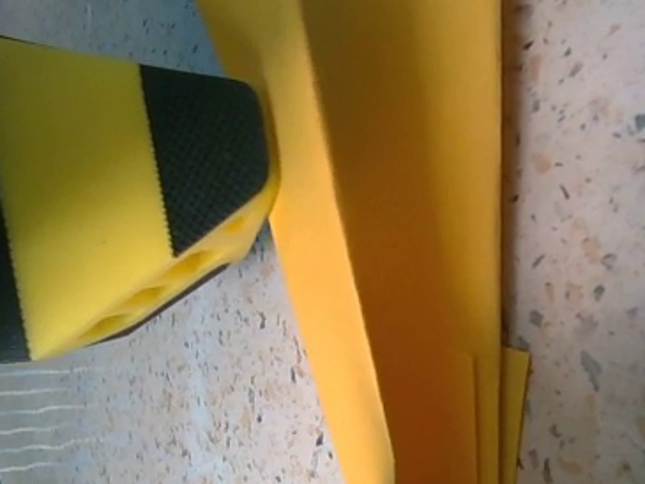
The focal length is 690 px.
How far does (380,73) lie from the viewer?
97 millimetres

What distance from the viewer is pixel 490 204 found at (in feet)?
0.285

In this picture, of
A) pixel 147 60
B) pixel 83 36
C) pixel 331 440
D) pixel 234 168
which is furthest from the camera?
pixel 83 36

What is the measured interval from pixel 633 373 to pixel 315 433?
0.235 ft

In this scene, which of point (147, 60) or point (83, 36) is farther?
point (83, 36)

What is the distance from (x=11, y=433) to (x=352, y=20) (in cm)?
50.4

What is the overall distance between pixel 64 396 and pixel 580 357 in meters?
0.309

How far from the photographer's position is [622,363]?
72mm

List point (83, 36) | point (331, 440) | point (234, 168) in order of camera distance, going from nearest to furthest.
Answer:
point (234, 168) → point (331, 440) → point (83, 36)

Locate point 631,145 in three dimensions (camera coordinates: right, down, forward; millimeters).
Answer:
(33, -10, 72)

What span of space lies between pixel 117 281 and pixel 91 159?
20 millimetres

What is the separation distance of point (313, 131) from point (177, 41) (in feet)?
0.392

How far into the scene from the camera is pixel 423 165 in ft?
0.303

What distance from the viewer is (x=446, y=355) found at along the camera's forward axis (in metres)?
0.089

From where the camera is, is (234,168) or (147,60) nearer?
(234,168)

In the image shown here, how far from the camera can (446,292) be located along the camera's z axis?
8.9 centimetres

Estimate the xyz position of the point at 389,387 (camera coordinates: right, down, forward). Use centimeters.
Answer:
(0.9, 2.0, 9.3)

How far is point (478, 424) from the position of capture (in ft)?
0.281

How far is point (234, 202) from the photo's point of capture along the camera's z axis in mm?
103

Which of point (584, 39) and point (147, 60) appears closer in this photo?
point (584, 39)

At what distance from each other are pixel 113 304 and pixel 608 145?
0.081 m

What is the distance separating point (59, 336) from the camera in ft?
0.404

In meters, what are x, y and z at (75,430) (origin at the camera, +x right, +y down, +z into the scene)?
(-0.112, 0.086, 0.318)
